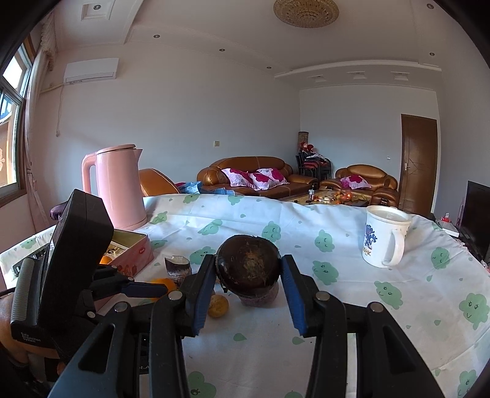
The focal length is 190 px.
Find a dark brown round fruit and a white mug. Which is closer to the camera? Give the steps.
Dark brown round fruit: pixel (248, 265), depth ≈ 10.6 cm
White mug: pixel (384, 236), depth ≈ 25.4 cm
Comparison: 10.6 < 25.4
Closer to the camera: dark brown round fruit
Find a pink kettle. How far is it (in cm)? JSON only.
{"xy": [118, 187], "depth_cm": 40.0}
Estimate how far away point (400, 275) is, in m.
0.235
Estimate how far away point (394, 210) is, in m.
0.291
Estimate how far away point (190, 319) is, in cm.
6.7
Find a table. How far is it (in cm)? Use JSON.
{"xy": [357, 286], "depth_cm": 23.5}
